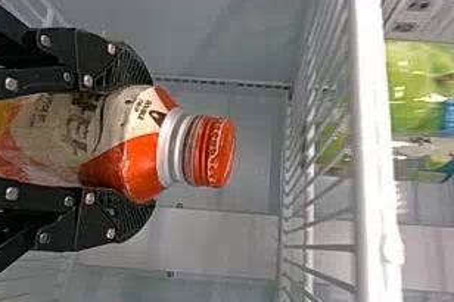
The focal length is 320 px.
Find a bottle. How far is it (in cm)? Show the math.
Location: (118, 142)
Opposite edges: (110, 95), (110, 187)
Size in pixels = 187 - 95 = 92 px
Physical size ≈ 4.1 cm
Distance = focal length · physical size / size in pixels = 320 · 4.1 / 92 = 14.3 cm
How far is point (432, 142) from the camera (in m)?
0.305
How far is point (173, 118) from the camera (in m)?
0.150
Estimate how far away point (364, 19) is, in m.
0.145
